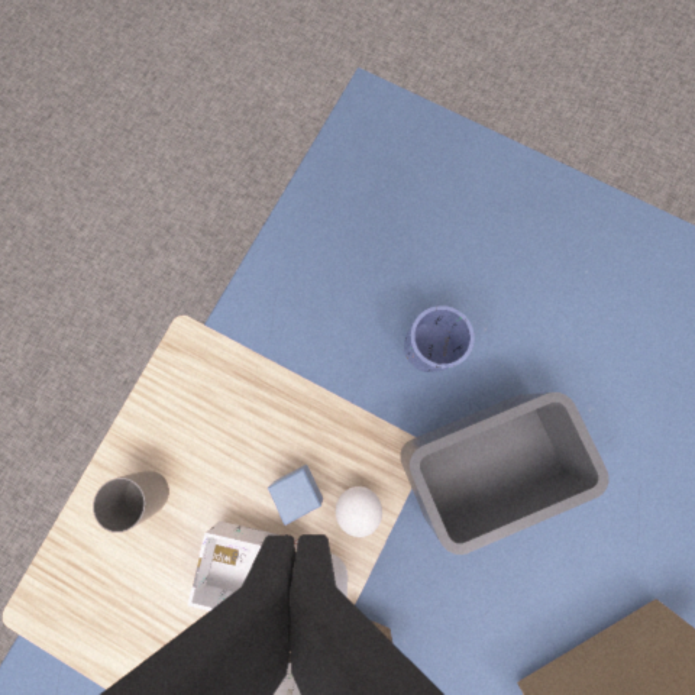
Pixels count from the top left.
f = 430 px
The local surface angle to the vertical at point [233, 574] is 90°.
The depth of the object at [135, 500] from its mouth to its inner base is 5 cm.
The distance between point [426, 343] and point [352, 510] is 16 cm.
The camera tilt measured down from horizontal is 82°.
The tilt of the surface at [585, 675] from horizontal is 79°.
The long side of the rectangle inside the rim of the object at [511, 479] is 12 cm.
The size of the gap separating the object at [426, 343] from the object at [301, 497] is 13 cm.
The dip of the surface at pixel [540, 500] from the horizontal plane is 90°.
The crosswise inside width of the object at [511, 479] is 7 cm.
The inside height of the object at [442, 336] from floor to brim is 5 cm.
